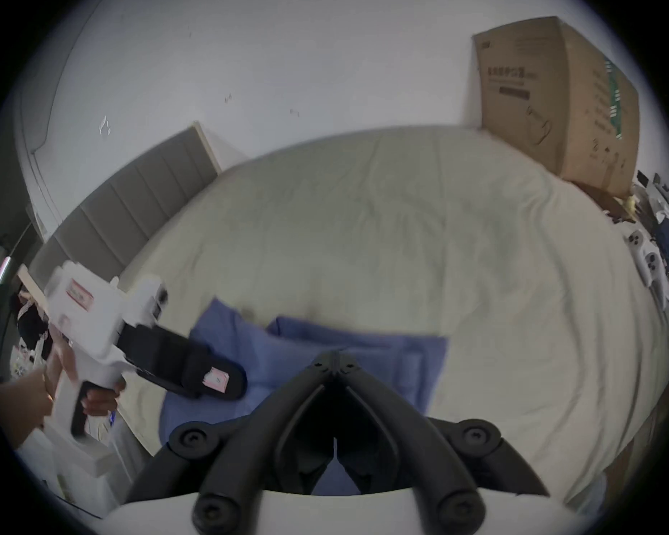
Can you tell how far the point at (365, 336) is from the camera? approx. 0.178m
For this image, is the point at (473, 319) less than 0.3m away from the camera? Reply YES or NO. YES
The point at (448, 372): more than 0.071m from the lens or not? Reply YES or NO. YES
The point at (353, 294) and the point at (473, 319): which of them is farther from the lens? the point at (353, 294)
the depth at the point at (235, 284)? approx. 0.274m
